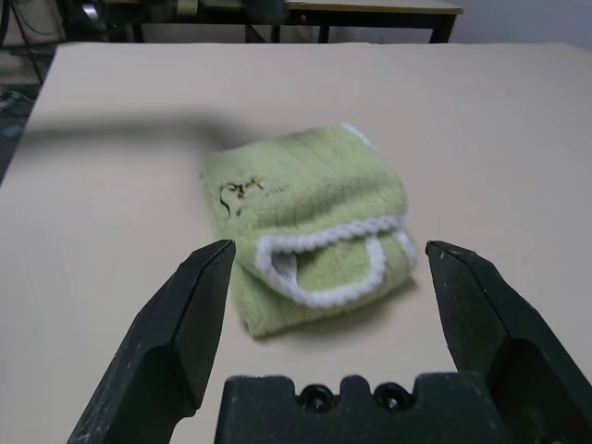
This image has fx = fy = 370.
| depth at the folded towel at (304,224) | 24 cm. |
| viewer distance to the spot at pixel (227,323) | 22 cm. |
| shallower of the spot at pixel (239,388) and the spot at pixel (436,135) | The spot at pixel (239,388). |
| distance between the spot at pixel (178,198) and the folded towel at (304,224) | 12 cm. |
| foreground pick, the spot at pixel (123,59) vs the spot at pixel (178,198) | The spot at pixel (178,198). |
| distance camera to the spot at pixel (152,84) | 48 cm. |
